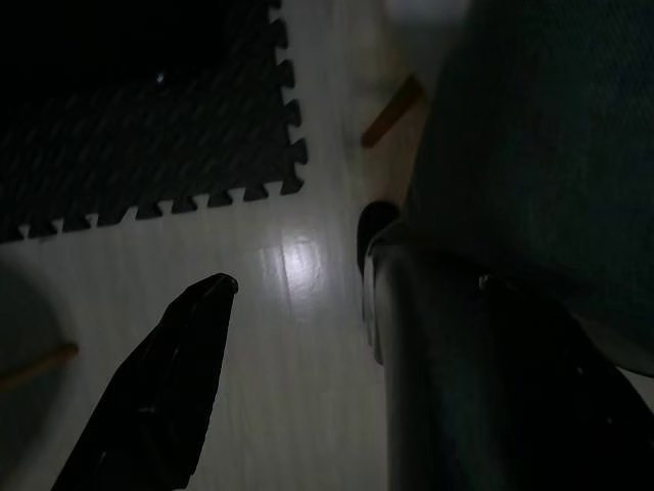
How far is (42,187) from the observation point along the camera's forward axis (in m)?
0.595

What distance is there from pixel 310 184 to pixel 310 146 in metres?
0.052

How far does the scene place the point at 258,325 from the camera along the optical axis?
0.623 m

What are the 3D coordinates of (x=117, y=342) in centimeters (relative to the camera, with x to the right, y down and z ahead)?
(-32.7, 15.1, 63.1)

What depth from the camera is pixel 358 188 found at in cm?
59.2

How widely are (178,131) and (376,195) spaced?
0.947 ft

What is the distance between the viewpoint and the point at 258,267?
611mm

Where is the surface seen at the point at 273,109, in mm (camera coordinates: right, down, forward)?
(-80, -180, 568)

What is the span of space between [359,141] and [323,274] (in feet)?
0.643

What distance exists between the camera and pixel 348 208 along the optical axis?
23.49 inches

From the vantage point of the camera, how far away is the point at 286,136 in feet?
1.885

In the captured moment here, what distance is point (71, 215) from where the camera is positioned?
1.968 ft

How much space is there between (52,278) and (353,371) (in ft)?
1.545

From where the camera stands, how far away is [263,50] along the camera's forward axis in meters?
0.560

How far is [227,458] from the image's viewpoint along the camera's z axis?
653 millimetres

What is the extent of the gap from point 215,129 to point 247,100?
0.059 metres

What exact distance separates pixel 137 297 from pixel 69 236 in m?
0.131

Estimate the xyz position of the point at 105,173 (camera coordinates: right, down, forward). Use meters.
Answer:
(-0.320, -0.098, 0.587)
